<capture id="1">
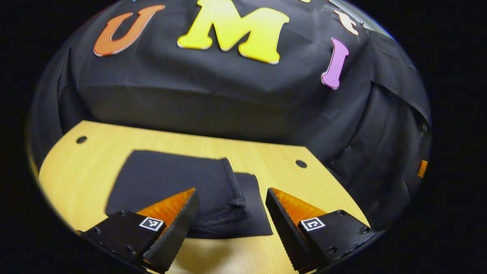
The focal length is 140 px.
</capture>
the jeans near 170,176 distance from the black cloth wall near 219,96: 30.8 cm
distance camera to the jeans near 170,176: 26.5 cm
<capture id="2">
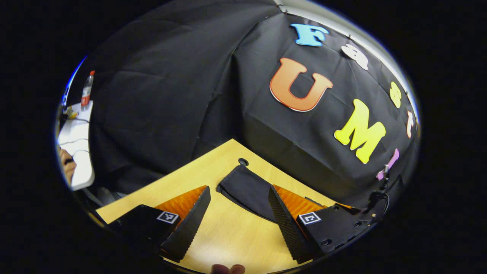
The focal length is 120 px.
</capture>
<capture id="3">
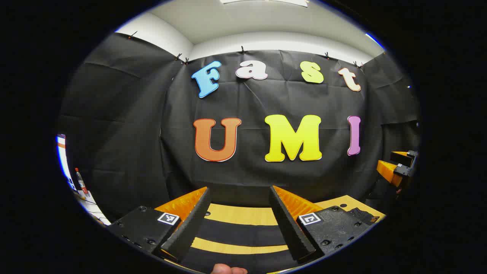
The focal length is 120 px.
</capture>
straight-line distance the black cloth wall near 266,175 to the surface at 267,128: 30.8 cm
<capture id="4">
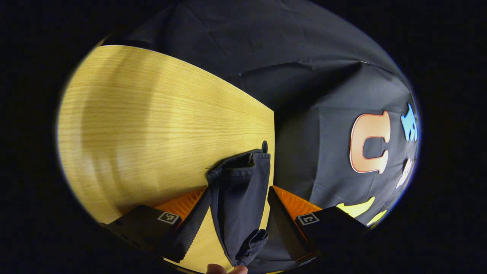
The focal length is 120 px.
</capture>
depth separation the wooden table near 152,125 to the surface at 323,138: 31.3 cm
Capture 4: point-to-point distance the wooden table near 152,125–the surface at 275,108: 50.2 cm
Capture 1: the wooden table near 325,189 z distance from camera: 36.6 cm
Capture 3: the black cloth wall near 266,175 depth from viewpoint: 65.4 cm
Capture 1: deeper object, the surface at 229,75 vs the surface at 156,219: The surface at 229,75
